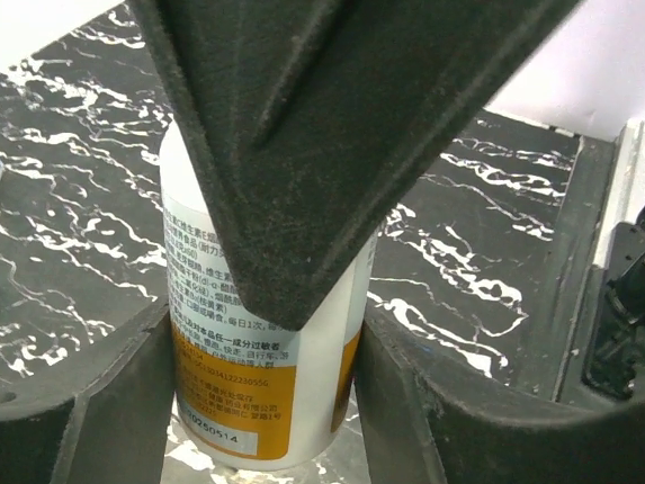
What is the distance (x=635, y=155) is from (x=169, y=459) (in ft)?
1.95

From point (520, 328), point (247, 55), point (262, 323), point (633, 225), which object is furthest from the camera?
point (633, 225)

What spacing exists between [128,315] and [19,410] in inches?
14.30

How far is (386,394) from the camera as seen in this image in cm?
10.4

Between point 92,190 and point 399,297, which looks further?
point 92,190

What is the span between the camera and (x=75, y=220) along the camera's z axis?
463 mm

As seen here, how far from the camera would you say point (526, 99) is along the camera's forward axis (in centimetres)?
66.2

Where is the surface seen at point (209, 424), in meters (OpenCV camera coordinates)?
(-0.028, 0.045, 0.117)

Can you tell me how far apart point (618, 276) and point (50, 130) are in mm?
617

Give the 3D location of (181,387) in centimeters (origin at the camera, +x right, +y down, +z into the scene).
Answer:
(-3.6, 3.7, 12.0)

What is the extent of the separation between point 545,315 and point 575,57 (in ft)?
1.12

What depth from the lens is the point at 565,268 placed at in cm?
48.1

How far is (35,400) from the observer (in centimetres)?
6.8

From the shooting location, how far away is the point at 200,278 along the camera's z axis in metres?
0.10

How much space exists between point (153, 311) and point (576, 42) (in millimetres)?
629

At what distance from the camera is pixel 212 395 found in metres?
0.11

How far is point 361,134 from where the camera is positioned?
0.06 m

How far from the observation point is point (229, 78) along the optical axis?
0.214 ft

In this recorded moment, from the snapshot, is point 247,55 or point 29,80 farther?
point 29,80

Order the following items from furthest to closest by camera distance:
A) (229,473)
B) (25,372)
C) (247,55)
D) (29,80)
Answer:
(29,80) → (25,372) → (229,473) → (247,55)

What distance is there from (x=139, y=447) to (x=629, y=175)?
62.2cm

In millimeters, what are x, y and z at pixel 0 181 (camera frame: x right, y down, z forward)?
(-345, -65, 487)

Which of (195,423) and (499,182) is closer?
(195,423)
